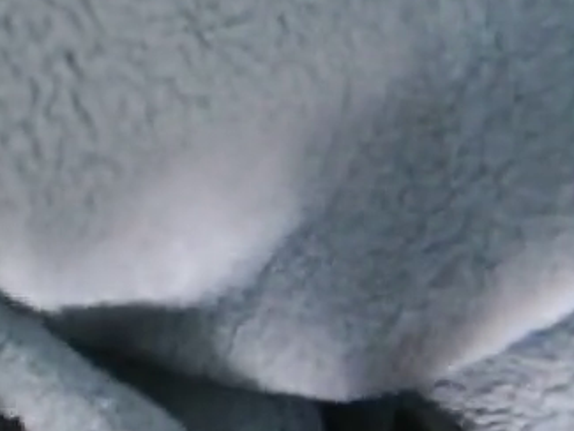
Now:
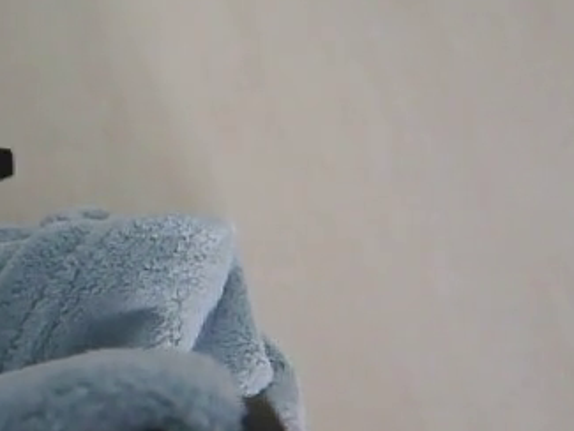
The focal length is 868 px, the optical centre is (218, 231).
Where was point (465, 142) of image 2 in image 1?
out of view
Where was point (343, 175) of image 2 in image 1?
out of view
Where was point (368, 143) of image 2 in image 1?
out of view
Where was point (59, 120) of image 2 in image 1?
out of view
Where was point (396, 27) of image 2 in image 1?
out of view
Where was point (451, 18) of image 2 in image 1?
out of view
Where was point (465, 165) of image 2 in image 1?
out of view
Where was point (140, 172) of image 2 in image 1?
out of view
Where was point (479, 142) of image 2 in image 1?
out of view
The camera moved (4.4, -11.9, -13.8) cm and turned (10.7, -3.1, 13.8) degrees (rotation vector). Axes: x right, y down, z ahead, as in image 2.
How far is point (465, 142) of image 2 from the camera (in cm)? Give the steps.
In image 1: out of view, so can't triangulate
Estimated depth ≈ 49.3 cm
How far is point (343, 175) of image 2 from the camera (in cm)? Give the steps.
In image 1: out of view, so can't triangulate
Estimated depth ≈ 45.9 cm
